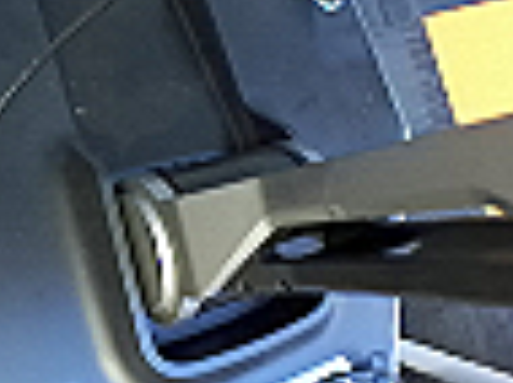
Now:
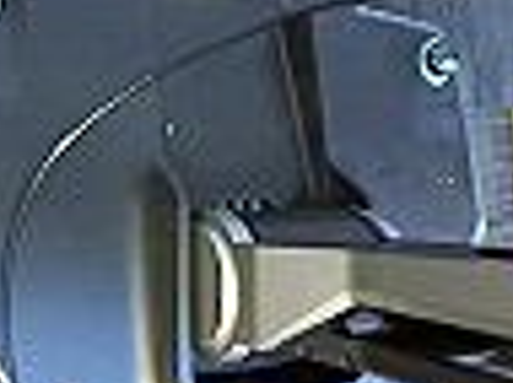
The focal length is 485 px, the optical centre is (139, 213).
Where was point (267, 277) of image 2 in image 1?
[192, 226]
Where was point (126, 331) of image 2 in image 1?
[79, 318]
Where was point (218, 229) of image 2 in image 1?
[144, 194]
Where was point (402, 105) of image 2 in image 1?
[304, 35]
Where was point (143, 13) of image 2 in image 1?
out of view
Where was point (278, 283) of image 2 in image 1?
[202, 228]
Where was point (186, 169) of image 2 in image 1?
[106, 146]
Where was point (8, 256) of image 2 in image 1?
out of view
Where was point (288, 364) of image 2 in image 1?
[256, 308]
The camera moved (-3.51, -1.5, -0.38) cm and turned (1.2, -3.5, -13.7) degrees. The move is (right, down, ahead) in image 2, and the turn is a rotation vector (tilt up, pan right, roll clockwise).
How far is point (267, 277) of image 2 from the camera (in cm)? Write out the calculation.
Same point in image 1: (192, 226)
Lens distortion: small
Without the rotation = (192, 226) rotated by (-1.2, 3.5, 13.7) degrees = (216, 252)
Parallax in x = 216 − 267 = -51 px
Pixels from centre = 216 − 139 = 77 px
Depth = (focal length × move right − pixels from centre × move ahead) ÷ parallax = (485 × (-3.51) − 77 × (-0.38)) ÷ (-51) = (-1702.35 − (-29.26)) ÷ (-51) = -1673.09 ÷ (-51) = 32.8 cm
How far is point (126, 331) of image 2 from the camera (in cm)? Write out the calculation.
Same point in image 1: (79, 318)
Lens distortion: small
Without the rotation = (79, 318) rotated by (-1.2, 3.5, 13.7) degrees = (84, 314)
Parallax in x = 84 − 126 = -42 px
Pixels from centre = 84 − 139 = -55 px
Depth = (focal length × move right − pixels from centre × move ahead) ÷ parallax = (485 × (-3.51) − (-55) × (-0.38)) ÷ (-42) = (-1702.35 − 20.9) ÷ (-42) = -1723.25 ÷ (-42) = 41.0 cm
